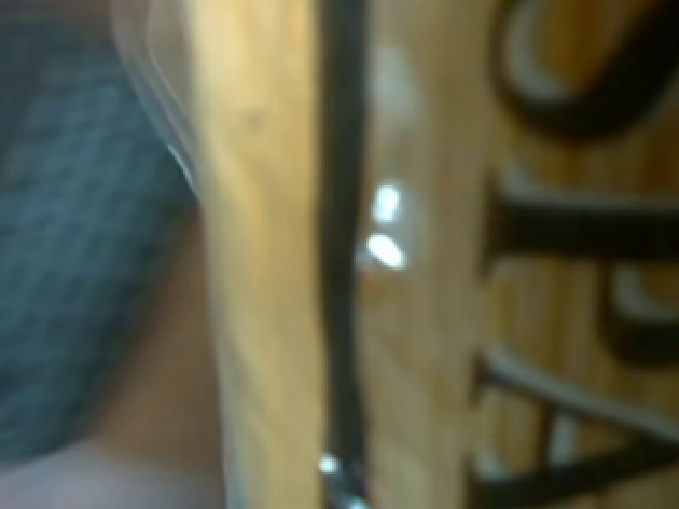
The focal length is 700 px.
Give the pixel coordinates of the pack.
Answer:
[522,298]

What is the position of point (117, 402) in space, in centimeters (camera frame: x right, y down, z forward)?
(-18.8, 12.9, 63.4)

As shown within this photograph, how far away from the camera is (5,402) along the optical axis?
1.801 feet

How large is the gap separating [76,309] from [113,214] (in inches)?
3.07

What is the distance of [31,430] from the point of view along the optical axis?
57.4cm

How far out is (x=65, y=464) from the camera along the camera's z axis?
2.150ft

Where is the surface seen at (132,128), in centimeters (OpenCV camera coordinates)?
(-15.0, -9.3, 55.8)

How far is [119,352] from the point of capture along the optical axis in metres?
0.618

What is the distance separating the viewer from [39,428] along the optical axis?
0.578m

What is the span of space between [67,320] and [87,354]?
1.56 inches

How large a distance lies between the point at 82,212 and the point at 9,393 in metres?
0.143

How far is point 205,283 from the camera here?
60.5 cm

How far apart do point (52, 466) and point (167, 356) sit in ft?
0.543

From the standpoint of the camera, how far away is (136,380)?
2.054 ft

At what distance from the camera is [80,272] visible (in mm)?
561
